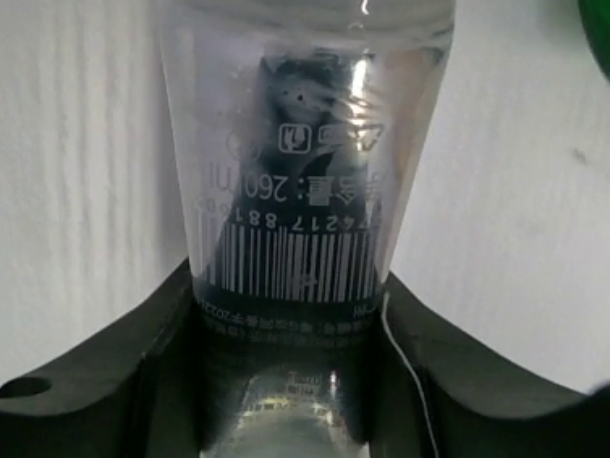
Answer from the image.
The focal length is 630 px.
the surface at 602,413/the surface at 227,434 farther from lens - The surface at 227,434.
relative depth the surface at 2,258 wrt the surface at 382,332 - 48 millimeters.
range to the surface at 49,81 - 134 millimeters.
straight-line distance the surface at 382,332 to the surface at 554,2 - 87 millimeters.
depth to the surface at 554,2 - 138 millimeters.
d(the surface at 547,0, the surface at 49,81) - 112 millimeters.
